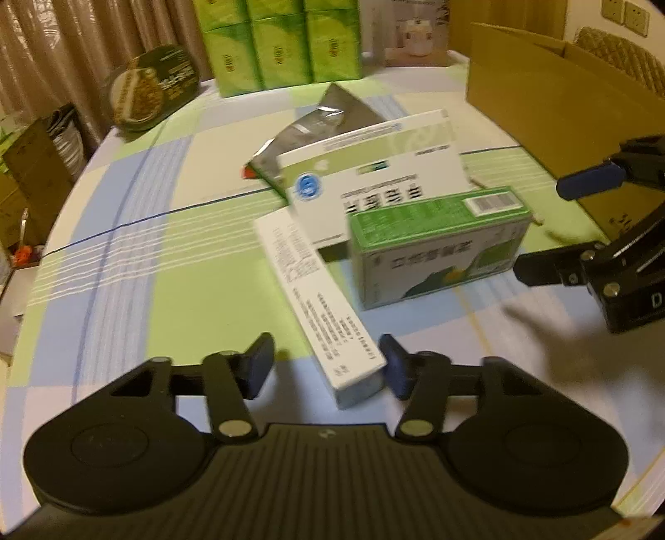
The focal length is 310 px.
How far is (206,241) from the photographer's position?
0.25 metres

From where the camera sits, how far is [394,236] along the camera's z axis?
15.6 cm

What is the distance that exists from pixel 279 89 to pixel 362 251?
1.383 feet

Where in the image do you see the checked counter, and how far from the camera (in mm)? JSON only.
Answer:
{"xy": [146, 249], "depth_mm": 249}

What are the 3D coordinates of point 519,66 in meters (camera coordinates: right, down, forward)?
(0.216, -0.223, 0.246)

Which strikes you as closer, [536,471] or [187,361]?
[536,471]

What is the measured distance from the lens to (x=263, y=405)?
16.0 centimetres

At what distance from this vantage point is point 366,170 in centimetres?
19.7

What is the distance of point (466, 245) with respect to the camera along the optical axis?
166 mm

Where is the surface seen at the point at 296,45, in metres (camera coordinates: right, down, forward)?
(-0.048, -0.344, 0.399)

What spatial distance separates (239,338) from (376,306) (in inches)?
3.51

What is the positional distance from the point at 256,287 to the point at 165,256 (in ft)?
0.32

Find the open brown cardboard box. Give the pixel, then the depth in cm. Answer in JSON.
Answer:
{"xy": [553, 96], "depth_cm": 21.7}

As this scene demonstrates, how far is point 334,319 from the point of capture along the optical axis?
140mm

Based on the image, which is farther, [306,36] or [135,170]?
[306,36]

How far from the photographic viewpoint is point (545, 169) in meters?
0.27

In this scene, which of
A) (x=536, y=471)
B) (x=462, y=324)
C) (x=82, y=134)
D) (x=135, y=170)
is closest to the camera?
(x=536, y=471)

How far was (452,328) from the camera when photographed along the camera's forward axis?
178mm

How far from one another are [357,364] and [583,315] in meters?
0.18
